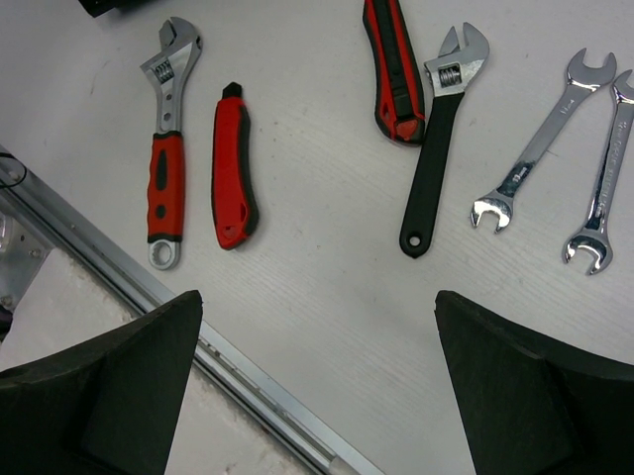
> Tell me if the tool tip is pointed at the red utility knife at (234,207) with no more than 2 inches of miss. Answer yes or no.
no
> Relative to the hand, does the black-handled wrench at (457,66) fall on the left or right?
With respect to the fingers, the black-handled wrench at (457,66) is located on the right.
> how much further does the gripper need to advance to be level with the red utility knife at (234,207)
Measured along the approach axis, the fingertips are short of the red utility knife at (234,207) by 164 millimetres.
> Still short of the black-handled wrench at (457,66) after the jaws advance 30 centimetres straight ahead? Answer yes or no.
no
